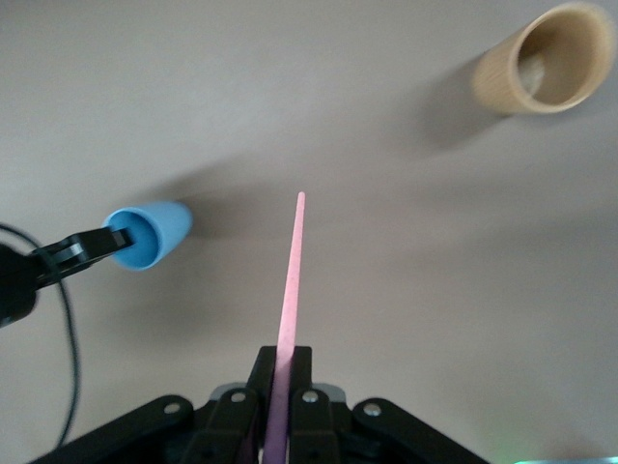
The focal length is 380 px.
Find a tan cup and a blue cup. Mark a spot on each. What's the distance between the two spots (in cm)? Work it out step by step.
Tan cup: at (552, 63), depth ≈ 40.1 cm
Blue cup: at (159, 224), depth ≈ 44.8 cm
Difference across the image ≈ 47.6 cm
Depth difference = 44.8 − 40.1 = 4.7 cm
Distance = √(difference across the image² + depth difference²) = √(47.6² + 4.7²) = 47.8 cm
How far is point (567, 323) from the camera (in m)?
0.50
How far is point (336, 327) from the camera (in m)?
0.56
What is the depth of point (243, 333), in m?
0.58
